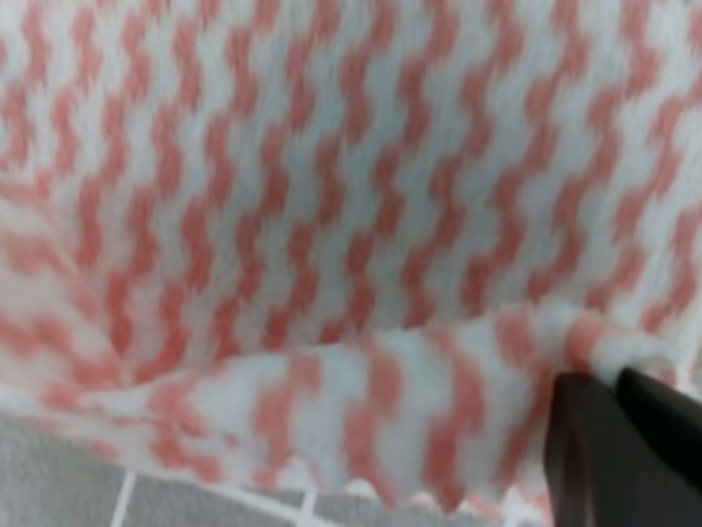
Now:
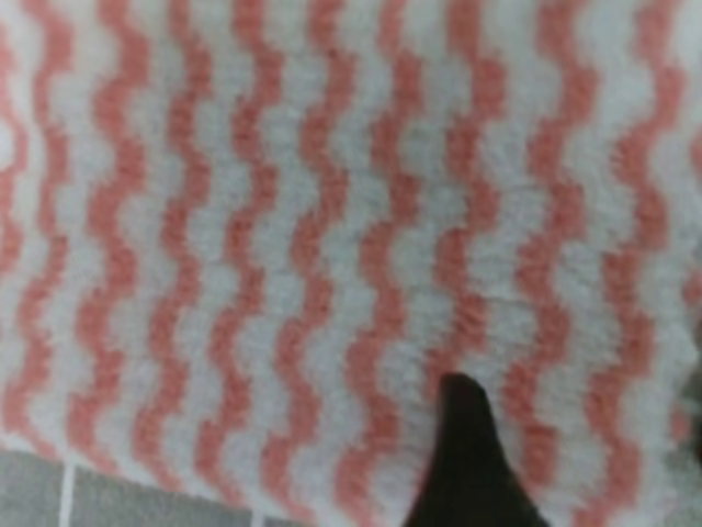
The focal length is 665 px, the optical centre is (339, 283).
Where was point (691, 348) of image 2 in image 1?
out of view
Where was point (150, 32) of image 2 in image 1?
out of view
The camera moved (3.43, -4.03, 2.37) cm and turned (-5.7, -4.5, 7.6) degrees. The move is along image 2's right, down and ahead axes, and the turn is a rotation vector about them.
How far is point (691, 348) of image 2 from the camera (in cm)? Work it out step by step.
In image 1: out of view, so can't triangulate
Estimated depth ≈ 12.6 cm
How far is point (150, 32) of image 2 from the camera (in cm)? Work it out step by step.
In image 1: out of view, so can't triangulate
Estimated depth ≈ 15.2 cm
